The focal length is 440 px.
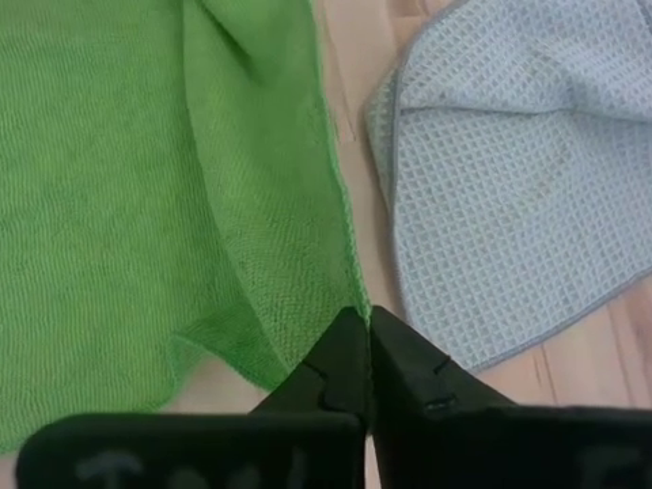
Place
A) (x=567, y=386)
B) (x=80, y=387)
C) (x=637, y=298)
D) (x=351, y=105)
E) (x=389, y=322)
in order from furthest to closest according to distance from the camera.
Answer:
(x=637, y=298) > (x=567, y=386) > (x=351, y=105) > (x=80, y=387) > (x=389, y=322)

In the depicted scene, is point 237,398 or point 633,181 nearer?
point 237,398

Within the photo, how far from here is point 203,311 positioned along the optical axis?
0.751 ft

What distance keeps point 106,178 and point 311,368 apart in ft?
0.649

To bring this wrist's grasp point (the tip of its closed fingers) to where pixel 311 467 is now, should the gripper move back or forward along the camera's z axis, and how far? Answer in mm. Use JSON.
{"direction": "back", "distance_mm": 74}

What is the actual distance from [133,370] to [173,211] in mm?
83

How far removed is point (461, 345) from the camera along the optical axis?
10.64 inches

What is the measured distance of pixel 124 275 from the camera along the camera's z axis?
221 mm

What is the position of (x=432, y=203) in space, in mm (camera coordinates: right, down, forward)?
(66, -26, 276)

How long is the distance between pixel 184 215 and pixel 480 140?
19.4 centimetres

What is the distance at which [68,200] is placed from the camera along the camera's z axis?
0.715 feet

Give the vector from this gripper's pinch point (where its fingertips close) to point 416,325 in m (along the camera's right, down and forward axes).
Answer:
(0.046, 0.029, 0.152)

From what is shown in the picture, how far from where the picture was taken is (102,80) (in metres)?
0.230

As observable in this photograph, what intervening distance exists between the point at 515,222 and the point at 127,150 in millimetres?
240

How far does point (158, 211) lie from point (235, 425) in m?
0.214

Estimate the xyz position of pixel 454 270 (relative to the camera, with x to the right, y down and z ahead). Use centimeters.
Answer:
(8.0, 1.6, 27.6)

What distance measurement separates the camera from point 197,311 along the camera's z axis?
0.228m

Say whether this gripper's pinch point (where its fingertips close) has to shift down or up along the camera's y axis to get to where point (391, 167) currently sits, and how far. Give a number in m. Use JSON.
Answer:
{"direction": "up", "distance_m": 0.063}

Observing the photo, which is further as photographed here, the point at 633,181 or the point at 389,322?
the point at 633,181

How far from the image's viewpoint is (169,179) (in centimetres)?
23.3

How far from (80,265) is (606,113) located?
13.40 inches

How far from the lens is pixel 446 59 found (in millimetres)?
280

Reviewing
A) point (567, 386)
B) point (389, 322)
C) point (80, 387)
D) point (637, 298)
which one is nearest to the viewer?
point (389, 322)

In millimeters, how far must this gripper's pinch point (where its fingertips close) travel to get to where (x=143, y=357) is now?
152

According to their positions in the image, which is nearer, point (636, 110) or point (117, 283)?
point (117, 283)

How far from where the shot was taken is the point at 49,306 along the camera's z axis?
20.9cm

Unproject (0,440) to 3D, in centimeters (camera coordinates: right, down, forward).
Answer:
(-15.0, 9.1, 19.6)
